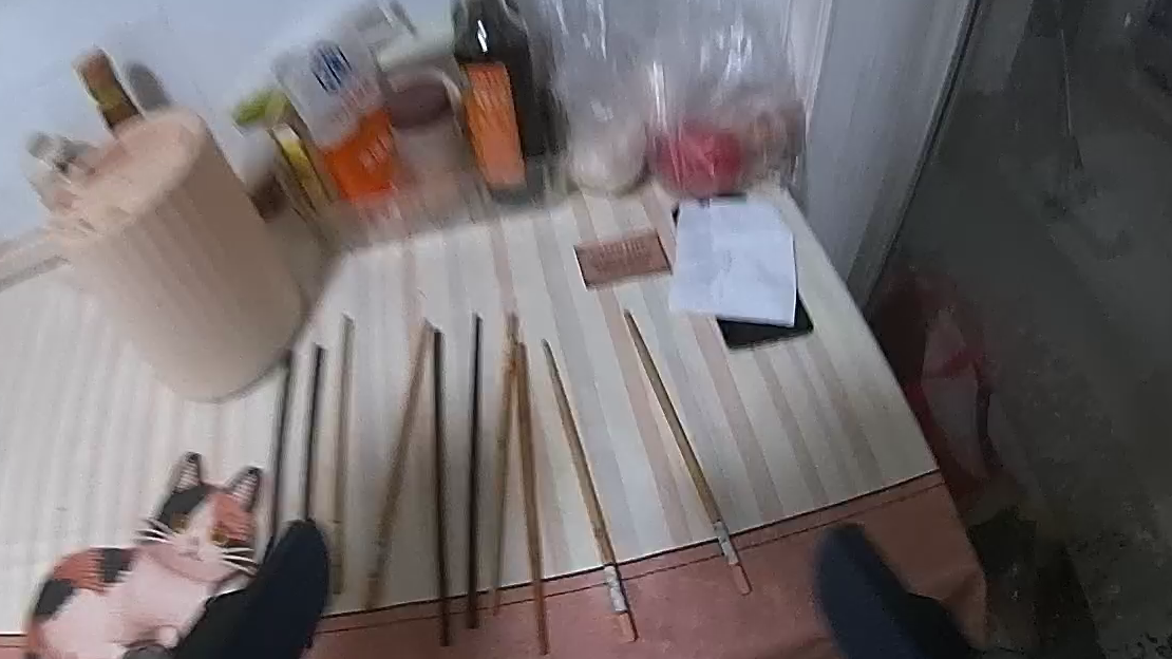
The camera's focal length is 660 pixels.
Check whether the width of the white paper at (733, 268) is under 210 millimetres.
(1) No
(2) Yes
(2) Yes
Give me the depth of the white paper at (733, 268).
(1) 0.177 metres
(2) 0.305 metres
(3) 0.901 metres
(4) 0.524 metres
(4) 0.524 metres
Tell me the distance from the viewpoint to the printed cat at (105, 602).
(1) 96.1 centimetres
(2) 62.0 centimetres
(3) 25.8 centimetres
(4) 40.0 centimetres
(4) 40.0 centimetres
